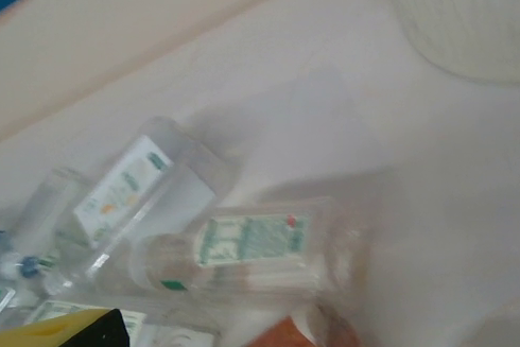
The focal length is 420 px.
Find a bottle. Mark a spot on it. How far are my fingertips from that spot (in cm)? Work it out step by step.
Where the fingertips would meet: at (329, 331), depth: about 9.4 cm
Bottle: at (270, 252), depth: about 22.9 cm
Ahead = object depth - fingertip depth = 22.9 - 9.4 = 13.5 cm
Right of the fingertips: about -3.1 cm
Down from the fingertips: about 0.5 cm
Total distance = sqrt(ahead^2 + right^2 + down^2) = sqrt(13.5^2 + (-3.1)^2 + 0.5^2) = 13.9 cm
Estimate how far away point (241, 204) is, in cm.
33.6
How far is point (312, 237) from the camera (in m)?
0.225
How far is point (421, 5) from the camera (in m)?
0.255
